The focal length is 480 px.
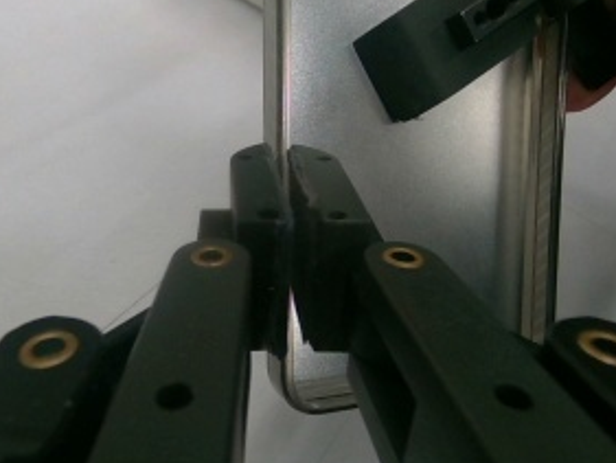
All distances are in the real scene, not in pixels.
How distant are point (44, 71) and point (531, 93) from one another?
248 mm

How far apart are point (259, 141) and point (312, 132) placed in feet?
0.479

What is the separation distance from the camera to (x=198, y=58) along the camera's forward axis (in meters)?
0.303

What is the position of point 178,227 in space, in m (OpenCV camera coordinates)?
(-0.061, -0.002, 0.217)

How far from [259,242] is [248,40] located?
0.927ft

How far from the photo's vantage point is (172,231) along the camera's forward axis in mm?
215

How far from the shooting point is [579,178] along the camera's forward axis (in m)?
0.329

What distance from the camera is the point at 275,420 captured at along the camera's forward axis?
0.582 feet

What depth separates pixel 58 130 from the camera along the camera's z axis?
0.233 metres

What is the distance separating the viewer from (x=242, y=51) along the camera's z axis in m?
0.321

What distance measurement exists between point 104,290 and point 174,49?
0.184 meters

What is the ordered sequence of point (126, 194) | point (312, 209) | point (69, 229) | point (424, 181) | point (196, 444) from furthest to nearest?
1. point (126, 194)
2. point (69, 229)
3. point (424, 181)
4. point (312, 209)
5. point (196, 444)

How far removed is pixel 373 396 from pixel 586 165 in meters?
0.324

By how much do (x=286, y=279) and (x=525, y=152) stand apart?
0.327ft

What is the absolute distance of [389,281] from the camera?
7.2 cm

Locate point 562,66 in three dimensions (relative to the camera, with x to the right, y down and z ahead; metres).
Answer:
(0.074, -0.048, 0.148)

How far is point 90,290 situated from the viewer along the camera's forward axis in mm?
186

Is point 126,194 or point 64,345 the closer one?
point 64,345

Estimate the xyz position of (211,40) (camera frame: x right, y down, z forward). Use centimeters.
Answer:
(-6.6, -13.1, 31.9)

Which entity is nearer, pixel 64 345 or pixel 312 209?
pixel 64 345

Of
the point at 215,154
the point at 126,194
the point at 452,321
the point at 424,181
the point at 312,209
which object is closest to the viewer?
the point at 452,321

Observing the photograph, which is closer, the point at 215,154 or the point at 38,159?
the point at 38,159

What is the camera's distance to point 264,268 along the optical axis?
3.39 inches
